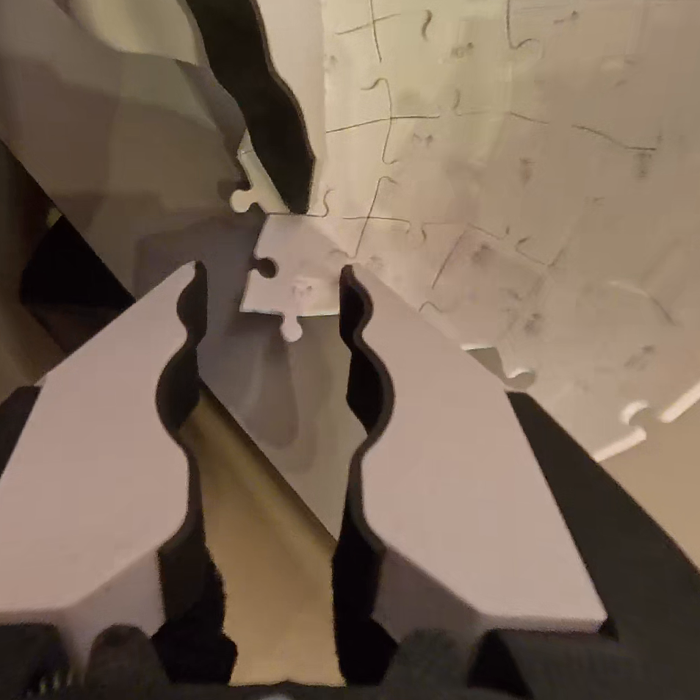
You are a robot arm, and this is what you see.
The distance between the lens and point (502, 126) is 0.146 m.
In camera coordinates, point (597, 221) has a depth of 0.134 m.
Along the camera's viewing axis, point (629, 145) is 0.129 m out.
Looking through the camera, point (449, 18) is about 0.139 m away.
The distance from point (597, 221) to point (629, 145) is 0.016 m.
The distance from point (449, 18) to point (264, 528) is 0.138 m.
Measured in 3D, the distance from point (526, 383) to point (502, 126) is 0.062 m.
